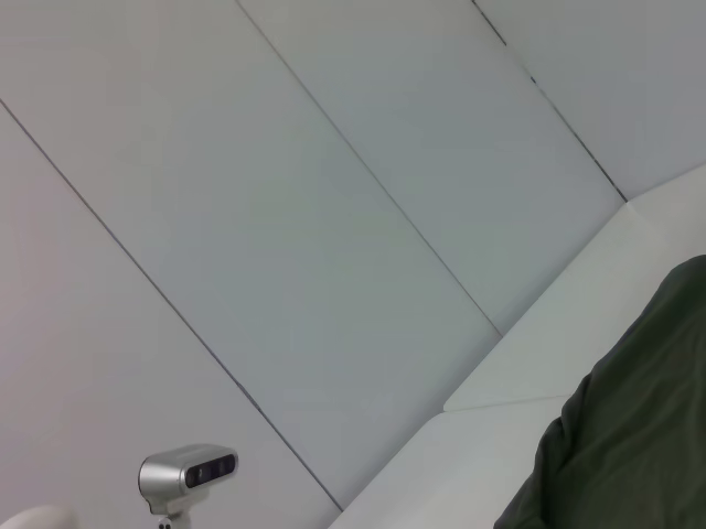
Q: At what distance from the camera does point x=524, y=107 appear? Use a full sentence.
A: From the lens, point x=524, y=107 is about 1.232 m away.
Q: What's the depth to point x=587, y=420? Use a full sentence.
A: The z-distance from the camera to point x=587, y=420 is 0.637 m.
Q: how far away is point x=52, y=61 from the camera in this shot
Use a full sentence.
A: Relative to the camera, point x=52, y=61 sits at a depth of 0.923 m.
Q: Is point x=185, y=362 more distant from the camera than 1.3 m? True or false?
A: false
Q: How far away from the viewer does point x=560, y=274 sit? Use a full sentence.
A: The distance between the lens and point x=560, y=274 is 1.152 m.
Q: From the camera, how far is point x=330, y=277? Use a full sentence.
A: Looking through the camera, point x=330, y=277 is about 1.027 m away.
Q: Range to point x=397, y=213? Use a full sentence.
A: From the viewpoint of this photo, point x=397, y=213 is 1.098 m away.
